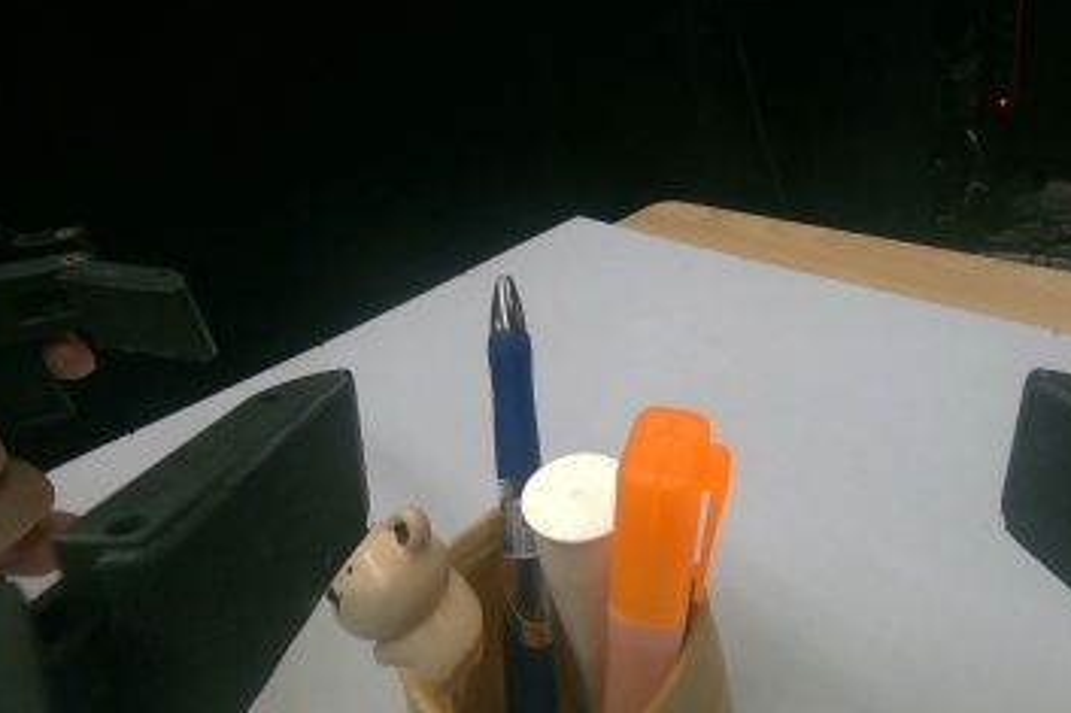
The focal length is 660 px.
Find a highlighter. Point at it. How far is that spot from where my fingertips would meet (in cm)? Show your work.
Where the fingertips would meet: pixel (665, 399), depth ≈ 11.2 cm
Highlighter: pixel (672, 468), depth ≈ 11.6 cm
Forward = object depth - fingertip depth = 11.6 - 11.2 = 0.4 cm
Right of the fingertips ≈ 0.1 cm
Down from the fingertips ≈ 1.3 cm
Distance = √(forward² + right² + down²) = √(0.4² + 0.1² + 1.3²) = 1.4 cm
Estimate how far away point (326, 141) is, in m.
0.907
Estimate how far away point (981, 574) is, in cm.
22.1
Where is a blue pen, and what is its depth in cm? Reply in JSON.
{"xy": [529, 635], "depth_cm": 16.6}
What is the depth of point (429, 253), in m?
1.056
